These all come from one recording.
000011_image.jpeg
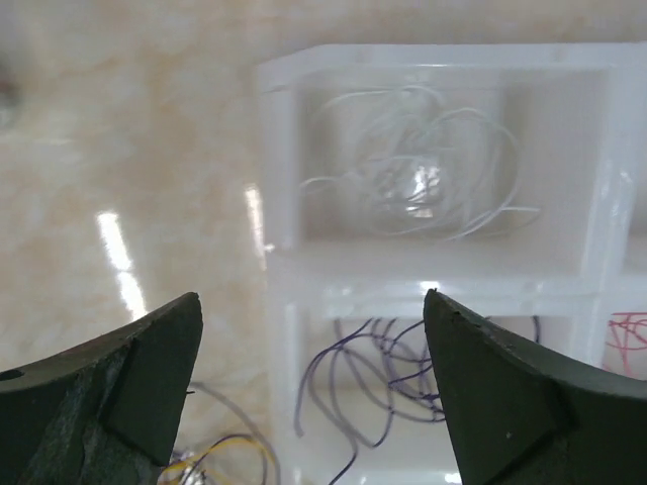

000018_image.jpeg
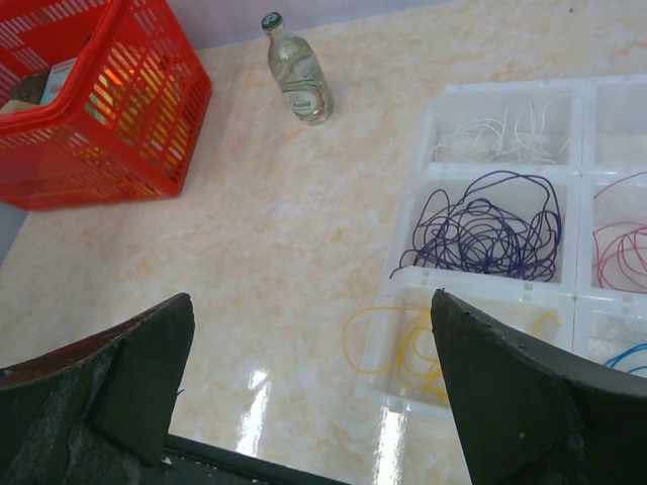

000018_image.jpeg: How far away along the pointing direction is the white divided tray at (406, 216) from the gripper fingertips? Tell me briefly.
About 23.4 centimetres along the axis.

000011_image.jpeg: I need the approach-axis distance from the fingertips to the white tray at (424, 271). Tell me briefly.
Around 4.3 centimetres to go.

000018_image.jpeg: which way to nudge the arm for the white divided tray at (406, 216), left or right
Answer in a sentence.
The answer is right.

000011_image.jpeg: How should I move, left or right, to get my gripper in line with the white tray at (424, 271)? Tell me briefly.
Looks like right.

